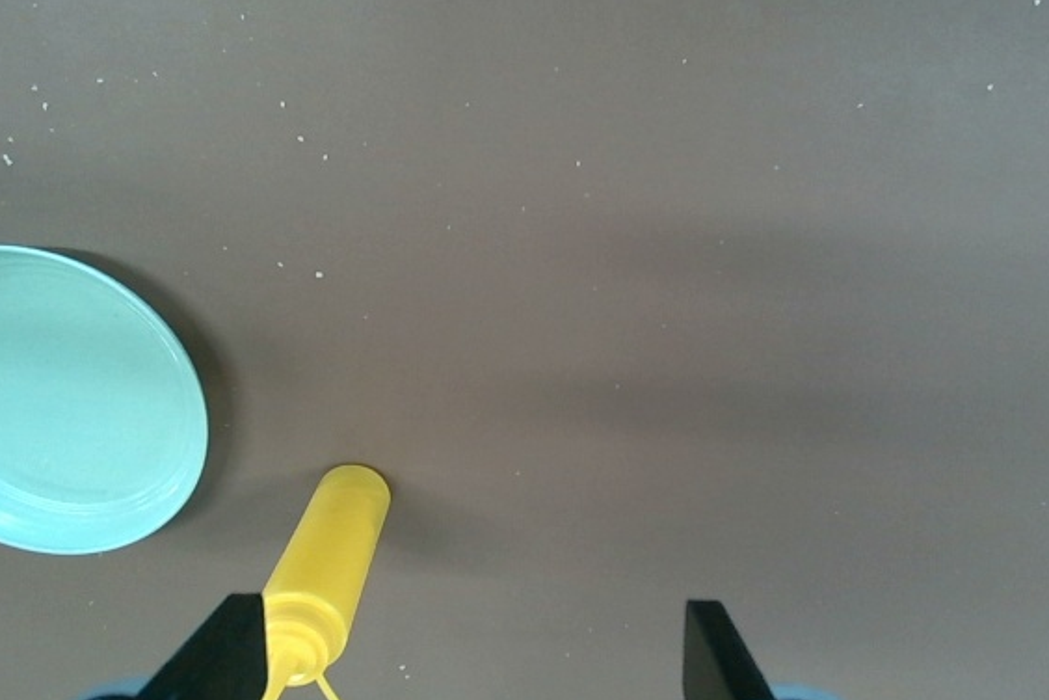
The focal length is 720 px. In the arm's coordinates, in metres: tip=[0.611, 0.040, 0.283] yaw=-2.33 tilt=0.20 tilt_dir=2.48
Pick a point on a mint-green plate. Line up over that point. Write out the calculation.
Mint-green plate: at (67, 406)
Going straight down, the gripper lands at: (496, 310)
Gap right in the image ≈ -0.267 m
Gap up in the image ≈ -0.058 m
Image right, in the arm's axes = (cos(yaw), sin(yaw)) = (cos(-2.33), sin(-2.33)) = (-0.688, -0.725)
Image up, in the arm's axes = (-sin(yaw), cos(yaw)) = (0.725, -0.688)
Move = gap right * image right + gap up * image up = -0.267 * (-0.688, -0.725) + (-0.058) * (0.725, -0.688) = (0.142, 0.233) m
Goal = tip + move = (0.611, 0.040) + (0.142, 0.233) = (0.753, 0.273) m
Length of the move = sqrt(0.142^2 + 0.233^2) = 0.273 m
Already lined up (within 0.02 m)? 0.273 >= 0.02, so no
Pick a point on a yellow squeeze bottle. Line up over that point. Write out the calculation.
Yellow squeeze bottle: at (315, 583)
Going straight down, the gripper lands at: (496, 310)
Gap right in the image ≈ -0.091 m
Gap up in the image ≈ -0.109 m
Image right, in the arm's axes = (cos(yaw), sin(yaw)) = (cos(-2.33), sin(-2.33)) = (-0.688, -0.725)
Image up, in the arm's axes = (-sin(yaw), cos(yaw)) = (0.725, -0.688)
Move = gap right * image right + gap up * image up = -0.091 * (-0.688, -0.725) + (-0.109) * (0.725, -0.688) = (-0.016, 0.141) m
Goal = tip + move = (0.611, 0.040) + (-0.016, 0.141) = (0.595, 0.181) m
Length of the move = sqrt((-0.016)^2 + 0.141^2) = 0.142 m
Already lined up (within 0.02 m)? 0.142 >= 0.02, so no
